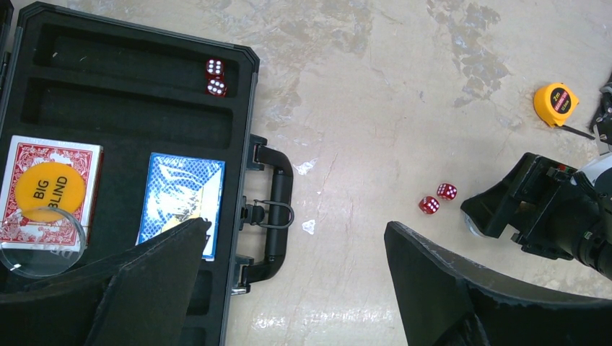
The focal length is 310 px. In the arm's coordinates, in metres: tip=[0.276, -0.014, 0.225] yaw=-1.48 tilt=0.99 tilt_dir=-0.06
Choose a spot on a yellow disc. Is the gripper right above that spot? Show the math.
Yellow disc: pixel (50, 187)
Going straight down, the gripper lands at: (261, 219)
Gap right in the picture: about -0.177 m
Gap up in the picture: about 0.026 m
Picture right, in the arm's axes = (cos(yaw), sin(yaw)) = (cos(-1.48), sin(-1.48)) = (0.091, -0.996)
Picture up, in the arm's axes = (-sin(yaw), cos(yaw)) = (0.996, 0.091)
Move = gap right * picture right + gap up * picture up = -0.177 * (0.091, -0.996) + 0.026 * (0.996, 0.091) = (0.010, 0.179) m
New position = tip + move = (0.276, -0.014) + (0.010, 0.179) = (0.286, 0.165) m
Distance to move = sqrt(0.010^2 + 0.179^2) = 0.179 m
Lined up (within 0.02 m)? 0.179 >= 0.02, so no
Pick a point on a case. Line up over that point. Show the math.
Case: pixel (102, 76)
Going straight down, the gripper lands at: (261, 219)
Gap right in the picture: about -0.157 m
Gap up in the picture: about 0.137 m
Picture right, in the arm's axes = (cos(yaw), sin(yaw)) = (cos(-1.48), sin(-1.48)) = (0.091, -0.996)
Picture up, in the arm's axes = (-sin(yaw), cos(yaw)) = (0.996, 0.091)
Move = gap right * picture right + gap up * picture up = -0.157 * (0.091, -0.996) + 0.137 * (0.996, 0.091) = (0.122, 0.169) m
New position = tip + move = (0.276, -0.014) + (0.122, 0.169) = (0.398, 0.155) m
Distance to move = sqrt(0.122^2 + 0.169^2) = 0.208 m
Lined up before moving (within 0.02 m)? 0.208 >= 0.02, so no
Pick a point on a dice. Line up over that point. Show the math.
Dice: pixel (447, 190)
Going straight down, the gripper lands at: (261, 219)
Gap right in the picture: about 0.241 m
Gap up in the picture: about 0.039 m
Picture right, in the arm's axes = (cos(yaw), sin(yaw)) = (cos(-1.48), sin(-1.48)) = (0.091, -0.996)
Picture up, in the arm's axes = (-sin(yaw), cos(yaw)) = (0.996, 0.091)
Move = gap right * picture right + gap up * picture up = 0.241 * (0.091, -0.996) + 0.039 * (0.996, 0.091) = (0.061, -0.236) m
New position = tip + move = (0.276, -0.014) + (0.061, -0.236) = (0.337, -0.250) m
Distance to move = sqrt(0.061^2 + (-0.236)^2) = 0.244 m
Lined up before moving (within 0.02 m)? 0.244 >= 0.02, so no
